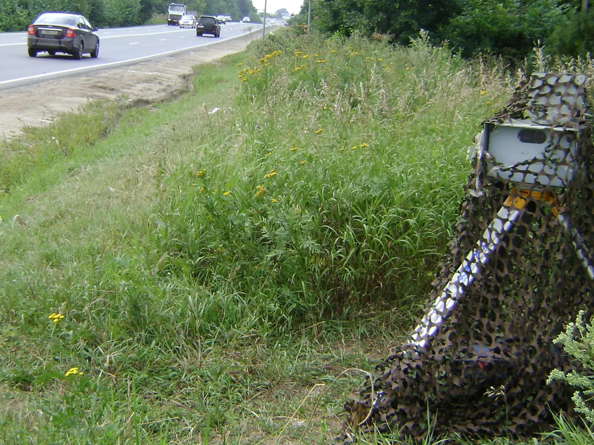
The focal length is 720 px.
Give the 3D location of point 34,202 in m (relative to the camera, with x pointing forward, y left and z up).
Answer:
(6.83, 2.54, 0.20)

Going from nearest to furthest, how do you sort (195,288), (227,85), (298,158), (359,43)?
(195,288)
(298,158)
(359,43)
(227,85)

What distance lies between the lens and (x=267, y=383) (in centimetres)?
366

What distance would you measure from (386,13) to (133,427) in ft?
55.8

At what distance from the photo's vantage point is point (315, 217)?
4.42 meters

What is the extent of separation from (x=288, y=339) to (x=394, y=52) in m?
8.30

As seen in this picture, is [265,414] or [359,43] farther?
[359,43]

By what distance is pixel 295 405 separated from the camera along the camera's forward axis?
3.46m

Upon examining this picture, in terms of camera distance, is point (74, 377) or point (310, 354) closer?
point (74, 377)

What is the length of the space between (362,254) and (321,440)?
1.51 meters

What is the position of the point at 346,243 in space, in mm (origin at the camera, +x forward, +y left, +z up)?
(4387, -299, -131)

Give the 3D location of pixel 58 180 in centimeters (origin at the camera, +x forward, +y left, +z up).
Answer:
(768, 260, 46)

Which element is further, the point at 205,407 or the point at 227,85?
the point at 227,85

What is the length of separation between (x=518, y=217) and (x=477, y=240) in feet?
0.78

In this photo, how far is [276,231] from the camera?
4.28 m

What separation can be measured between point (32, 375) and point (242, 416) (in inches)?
43.0

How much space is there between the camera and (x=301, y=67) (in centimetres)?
944

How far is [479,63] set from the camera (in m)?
9.08

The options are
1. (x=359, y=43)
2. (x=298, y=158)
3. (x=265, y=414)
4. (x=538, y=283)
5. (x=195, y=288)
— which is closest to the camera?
(x=538, y=283)

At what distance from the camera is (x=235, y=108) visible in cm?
819

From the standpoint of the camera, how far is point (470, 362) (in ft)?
9.31

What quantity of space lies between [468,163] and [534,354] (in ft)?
6.88

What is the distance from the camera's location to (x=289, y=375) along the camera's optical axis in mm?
3742
